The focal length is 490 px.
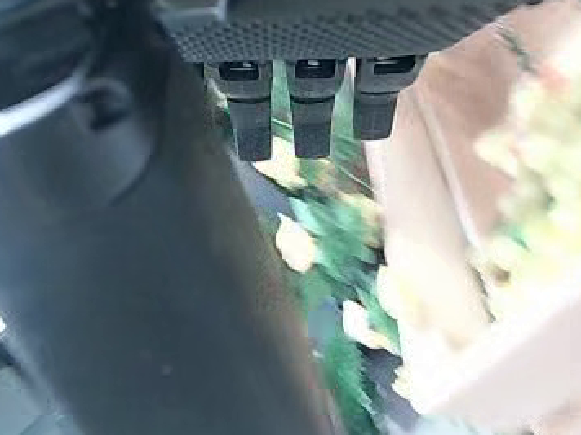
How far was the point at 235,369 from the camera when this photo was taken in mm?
72

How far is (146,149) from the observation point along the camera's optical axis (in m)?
0.056

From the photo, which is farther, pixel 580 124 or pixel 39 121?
pixel 580 124

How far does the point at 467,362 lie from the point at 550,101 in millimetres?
167

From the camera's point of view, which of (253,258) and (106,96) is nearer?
(106,96)

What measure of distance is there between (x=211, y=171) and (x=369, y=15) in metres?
0.028

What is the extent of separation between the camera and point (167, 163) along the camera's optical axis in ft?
0.193

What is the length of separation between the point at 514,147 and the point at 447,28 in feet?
0.767

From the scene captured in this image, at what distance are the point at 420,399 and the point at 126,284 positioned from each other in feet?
0.512

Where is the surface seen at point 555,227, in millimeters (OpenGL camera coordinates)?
(124, -4, -241)

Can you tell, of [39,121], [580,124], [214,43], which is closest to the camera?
[39,121]

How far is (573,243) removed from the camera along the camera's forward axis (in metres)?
0.229

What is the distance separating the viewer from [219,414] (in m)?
0.074

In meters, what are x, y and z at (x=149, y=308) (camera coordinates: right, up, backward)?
(-0.019, -0.012, -0.063)

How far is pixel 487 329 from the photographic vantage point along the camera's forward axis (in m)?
0.240

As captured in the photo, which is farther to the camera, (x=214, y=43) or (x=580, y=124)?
(x=580, y=124)

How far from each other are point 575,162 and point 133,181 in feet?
0.805

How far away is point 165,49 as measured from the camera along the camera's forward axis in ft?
0.186

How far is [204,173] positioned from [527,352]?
0.449ft

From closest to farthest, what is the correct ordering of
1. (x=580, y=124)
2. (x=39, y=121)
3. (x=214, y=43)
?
(x=39, y=121) < (x=214, y=43) < (x=580, y=124)

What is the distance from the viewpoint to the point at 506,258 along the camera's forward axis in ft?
0.816

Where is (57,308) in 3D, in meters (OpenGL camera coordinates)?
(-0.030, -0.011, -0.060)

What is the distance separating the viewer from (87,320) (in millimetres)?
62
